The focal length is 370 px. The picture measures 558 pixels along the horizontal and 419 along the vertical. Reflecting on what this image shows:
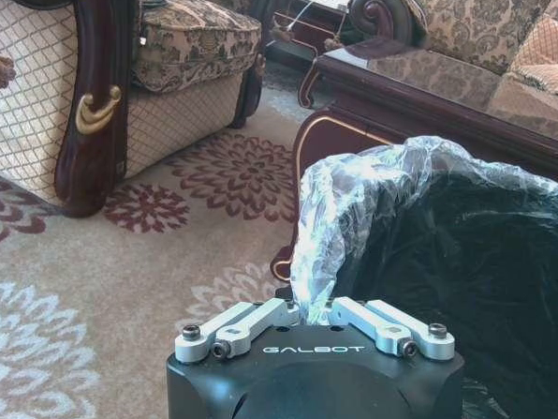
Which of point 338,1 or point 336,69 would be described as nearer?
point 336,69

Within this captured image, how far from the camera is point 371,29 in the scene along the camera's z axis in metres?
1.65

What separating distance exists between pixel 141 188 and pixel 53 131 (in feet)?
1.09

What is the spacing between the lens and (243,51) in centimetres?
111.0

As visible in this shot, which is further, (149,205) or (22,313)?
(149,205)

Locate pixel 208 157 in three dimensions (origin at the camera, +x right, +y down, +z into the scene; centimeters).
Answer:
(-24.3, -17.8, 127.7)

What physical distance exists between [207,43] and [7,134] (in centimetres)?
48.5

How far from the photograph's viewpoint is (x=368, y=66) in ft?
2.01

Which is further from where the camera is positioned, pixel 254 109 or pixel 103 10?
pixel 254 109

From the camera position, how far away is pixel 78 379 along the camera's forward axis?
578mm

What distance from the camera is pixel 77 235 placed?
82.4cm

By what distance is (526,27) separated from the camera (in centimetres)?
190.5

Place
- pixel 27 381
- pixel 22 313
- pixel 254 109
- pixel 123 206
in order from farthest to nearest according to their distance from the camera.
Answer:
pixel 254 109, pixel 123 206, pixel 22 313, pixel 27 381

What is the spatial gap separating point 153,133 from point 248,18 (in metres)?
0.49

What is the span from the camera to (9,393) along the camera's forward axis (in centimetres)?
53.8

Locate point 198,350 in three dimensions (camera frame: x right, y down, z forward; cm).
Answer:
(-3.0, 5.3, 13.9)

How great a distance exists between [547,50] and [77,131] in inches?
85.34

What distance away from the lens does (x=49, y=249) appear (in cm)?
77.1

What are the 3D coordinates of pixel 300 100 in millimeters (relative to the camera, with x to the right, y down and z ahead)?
(117, -599, 2035)

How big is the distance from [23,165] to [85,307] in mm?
321

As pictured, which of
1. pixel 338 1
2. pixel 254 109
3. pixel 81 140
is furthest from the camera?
pixel 338 1

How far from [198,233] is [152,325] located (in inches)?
11.64

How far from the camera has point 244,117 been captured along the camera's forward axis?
1.53 meters
